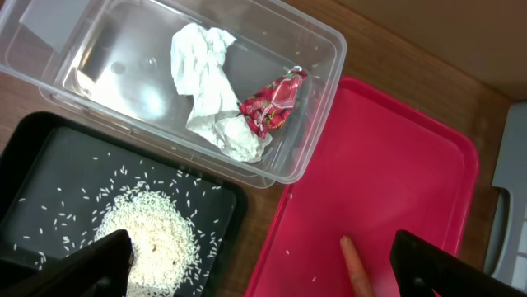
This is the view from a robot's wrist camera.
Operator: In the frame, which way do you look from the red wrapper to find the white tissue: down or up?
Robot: Up
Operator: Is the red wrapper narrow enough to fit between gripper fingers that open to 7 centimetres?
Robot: Yes
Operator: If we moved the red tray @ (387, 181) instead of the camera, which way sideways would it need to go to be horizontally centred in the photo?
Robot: Left
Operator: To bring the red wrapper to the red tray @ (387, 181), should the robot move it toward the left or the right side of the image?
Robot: Right
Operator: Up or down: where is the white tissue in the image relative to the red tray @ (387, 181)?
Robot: Up
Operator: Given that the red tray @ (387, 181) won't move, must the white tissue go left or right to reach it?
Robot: Right
